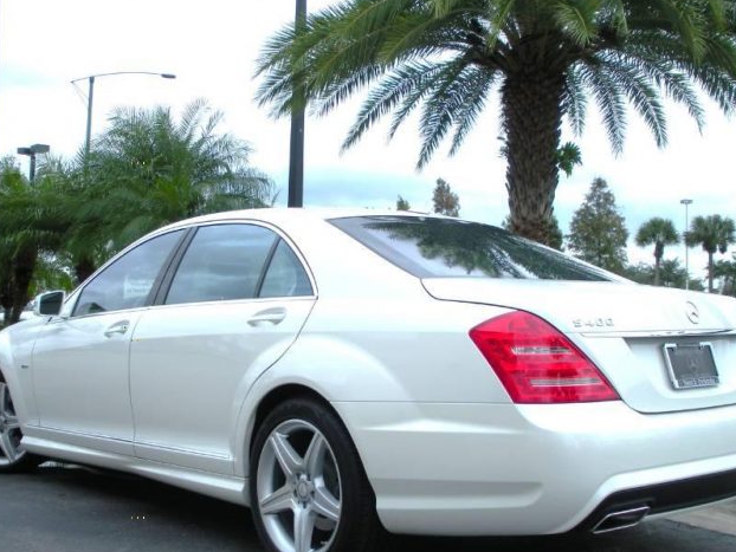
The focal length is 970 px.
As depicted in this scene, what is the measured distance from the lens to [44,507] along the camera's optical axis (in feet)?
17.1

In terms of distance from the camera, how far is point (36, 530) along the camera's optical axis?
471 cm

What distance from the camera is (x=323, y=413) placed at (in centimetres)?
374

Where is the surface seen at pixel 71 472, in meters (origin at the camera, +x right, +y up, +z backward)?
(-1.93, -1.28, -6.30)

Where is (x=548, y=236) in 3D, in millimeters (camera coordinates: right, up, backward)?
(2077, 449, -11150)

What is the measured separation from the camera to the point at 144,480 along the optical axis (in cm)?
607

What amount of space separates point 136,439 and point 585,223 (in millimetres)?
54054

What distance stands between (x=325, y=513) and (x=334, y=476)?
0.14 m

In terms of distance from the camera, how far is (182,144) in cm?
1189

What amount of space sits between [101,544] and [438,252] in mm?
2069

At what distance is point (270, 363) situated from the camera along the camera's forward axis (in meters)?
4.01

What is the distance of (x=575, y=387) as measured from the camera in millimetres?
3317

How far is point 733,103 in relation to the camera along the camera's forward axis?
11243 millimetres

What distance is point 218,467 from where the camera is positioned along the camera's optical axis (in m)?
4.27

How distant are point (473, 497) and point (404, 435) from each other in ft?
1.07

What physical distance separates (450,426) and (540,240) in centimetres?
757

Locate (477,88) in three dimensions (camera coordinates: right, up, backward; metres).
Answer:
(1.39, 2.39, -12.30)

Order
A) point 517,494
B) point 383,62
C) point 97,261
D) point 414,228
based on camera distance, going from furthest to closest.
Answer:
point 97,261 > point 383,62 > point 414,228 > point 517,494

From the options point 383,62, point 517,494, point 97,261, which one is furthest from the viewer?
point 97,261

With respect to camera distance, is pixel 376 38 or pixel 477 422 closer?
pixel 477 422

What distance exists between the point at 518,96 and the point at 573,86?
2.32m

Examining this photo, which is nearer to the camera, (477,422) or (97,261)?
(477,422)

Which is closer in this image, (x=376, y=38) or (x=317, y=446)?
(x=317, y=446)
